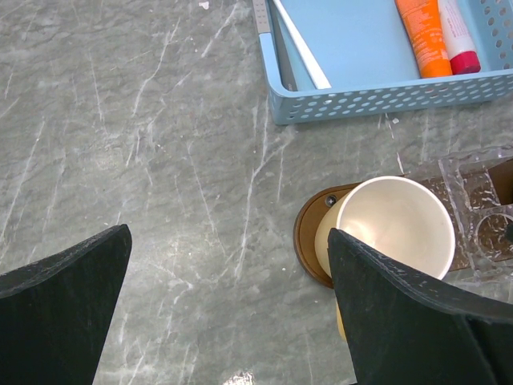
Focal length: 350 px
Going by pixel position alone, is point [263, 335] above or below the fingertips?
below
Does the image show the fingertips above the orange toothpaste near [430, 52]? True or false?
false
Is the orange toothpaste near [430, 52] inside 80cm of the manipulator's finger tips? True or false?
true
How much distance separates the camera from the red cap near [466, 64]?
37.0cm
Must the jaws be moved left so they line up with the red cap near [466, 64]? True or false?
false
